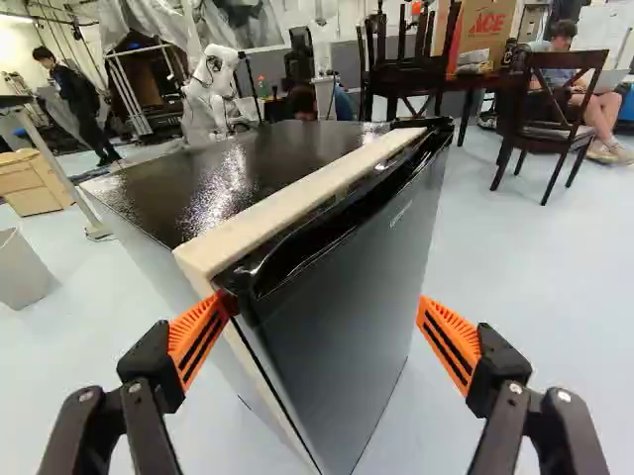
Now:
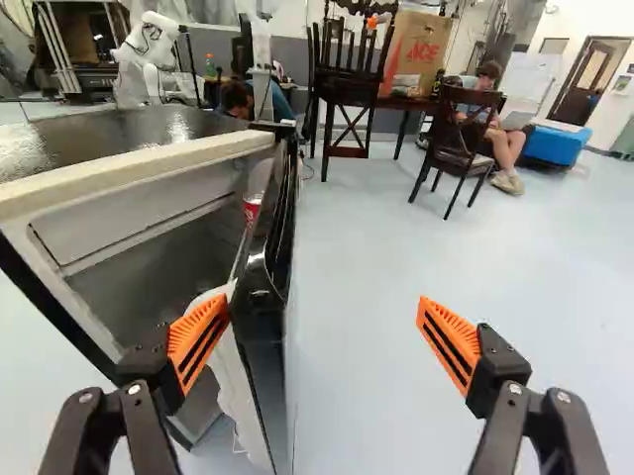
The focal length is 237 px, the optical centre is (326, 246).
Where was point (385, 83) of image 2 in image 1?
[451, 64]
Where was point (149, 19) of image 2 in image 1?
[211, 52]
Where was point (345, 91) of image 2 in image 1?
[409, 81]
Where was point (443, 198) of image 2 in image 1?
[535, 180]
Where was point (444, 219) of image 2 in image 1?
[541, 204]
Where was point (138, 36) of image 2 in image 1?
[203, 69]
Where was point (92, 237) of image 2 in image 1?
hidden
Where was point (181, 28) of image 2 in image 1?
[240, 54]
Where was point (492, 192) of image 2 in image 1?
[588, 167]
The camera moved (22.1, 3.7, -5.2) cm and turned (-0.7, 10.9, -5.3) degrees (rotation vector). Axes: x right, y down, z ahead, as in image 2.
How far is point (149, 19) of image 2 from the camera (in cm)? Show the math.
Same point in image 1: (211, 52)
Lens distortion: too large to triangulate
Depth ≈ 168.0 cm
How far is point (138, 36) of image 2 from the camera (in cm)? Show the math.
Same point in image 1: (203, 69)
Lens distortion: too large to triangulate
Depth ≈ 172.9 cm
